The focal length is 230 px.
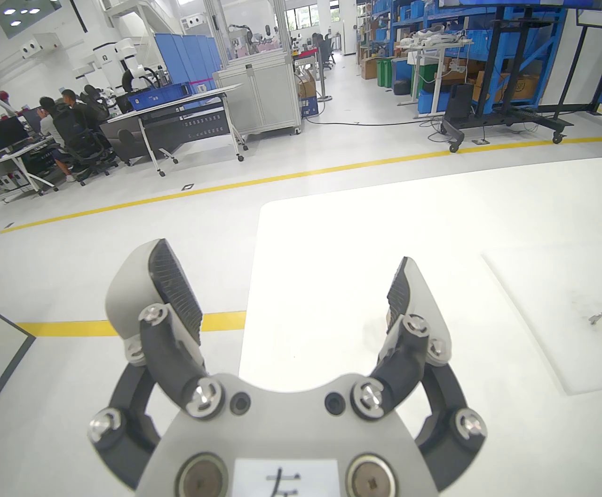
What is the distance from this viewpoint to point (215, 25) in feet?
7.897

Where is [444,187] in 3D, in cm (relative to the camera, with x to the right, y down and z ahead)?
(31.4, -12.7, 45.3)

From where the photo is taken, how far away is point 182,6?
4.179 m

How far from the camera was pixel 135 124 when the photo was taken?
287.7 cm

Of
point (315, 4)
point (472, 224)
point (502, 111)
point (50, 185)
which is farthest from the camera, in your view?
point (315, 4)

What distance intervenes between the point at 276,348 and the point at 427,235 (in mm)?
302

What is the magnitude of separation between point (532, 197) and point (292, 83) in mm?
2976

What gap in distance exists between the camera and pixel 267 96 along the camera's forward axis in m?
2.738

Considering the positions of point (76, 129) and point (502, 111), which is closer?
point (502, 111)

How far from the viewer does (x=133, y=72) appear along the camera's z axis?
2.662 m

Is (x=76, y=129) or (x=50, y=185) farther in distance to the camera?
(x=50, y=185)

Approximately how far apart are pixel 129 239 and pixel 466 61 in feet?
13.350

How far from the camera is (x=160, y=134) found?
2.673m

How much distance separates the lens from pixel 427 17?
2.748 metres

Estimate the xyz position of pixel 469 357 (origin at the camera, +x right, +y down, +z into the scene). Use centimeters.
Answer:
(19.7, 12.2, 24.0)

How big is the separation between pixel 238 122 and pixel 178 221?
177.1cm

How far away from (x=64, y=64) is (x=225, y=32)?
13.197 ft

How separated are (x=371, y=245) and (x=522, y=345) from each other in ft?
0.738

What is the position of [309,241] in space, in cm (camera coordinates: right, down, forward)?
(3.0, -1.3, 40.8)

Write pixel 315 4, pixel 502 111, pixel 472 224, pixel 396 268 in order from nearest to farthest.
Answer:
pixel 396 268 < pixel 472 224 < pixel 502 111 < pixel 315 4

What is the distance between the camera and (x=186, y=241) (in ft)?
5.588

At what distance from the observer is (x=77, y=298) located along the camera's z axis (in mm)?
1473

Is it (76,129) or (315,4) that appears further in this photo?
(315,4)
